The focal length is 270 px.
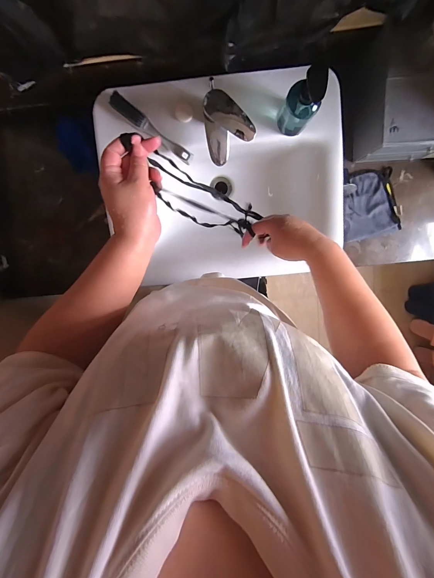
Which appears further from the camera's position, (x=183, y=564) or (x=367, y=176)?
(x=367, y=176)

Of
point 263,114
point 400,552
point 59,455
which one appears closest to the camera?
point 400,552

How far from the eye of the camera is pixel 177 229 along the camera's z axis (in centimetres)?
63.6

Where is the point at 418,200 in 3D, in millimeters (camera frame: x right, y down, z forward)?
(538, -237, 720)

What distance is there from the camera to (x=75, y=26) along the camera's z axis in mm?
423

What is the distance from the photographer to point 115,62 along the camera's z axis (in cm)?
58.6

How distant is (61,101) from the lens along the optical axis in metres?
0.634

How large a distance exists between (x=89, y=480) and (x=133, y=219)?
263 mm

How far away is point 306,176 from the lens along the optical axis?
654 millimetres

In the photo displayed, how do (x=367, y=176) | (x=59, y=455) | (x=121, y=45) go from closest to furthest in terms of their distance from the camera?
1. (x=59, y=455)
2. (x=121, y=45)
3. (x=367, y=176)

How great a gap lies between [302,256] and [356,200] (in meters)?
0.404

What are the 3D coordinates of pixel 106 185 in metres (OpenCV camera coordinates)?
(-0.135, -0.127, 0.330)

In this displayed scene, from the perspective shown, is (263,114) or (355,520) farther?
(263,114)

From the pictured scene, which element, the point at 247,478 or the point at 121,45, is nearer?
the point at 247,478

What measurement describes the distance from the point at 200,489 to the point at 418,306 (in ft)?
5.551

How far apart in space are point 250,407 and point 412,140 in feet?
2.211

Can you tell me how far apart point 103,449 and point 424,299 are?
1.689 meters

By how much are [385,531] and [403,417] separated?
0.094 meters

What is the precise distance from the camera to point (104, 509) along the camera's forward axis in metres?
0.155

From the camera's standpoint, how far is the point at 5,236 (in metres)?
0.753

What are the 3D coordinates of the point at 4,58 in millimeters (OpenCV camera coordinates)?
(-373, -405, 472)

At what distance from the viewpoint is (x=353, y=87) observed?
647 mm

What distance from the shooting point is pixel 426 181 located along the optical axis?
0.707 metres
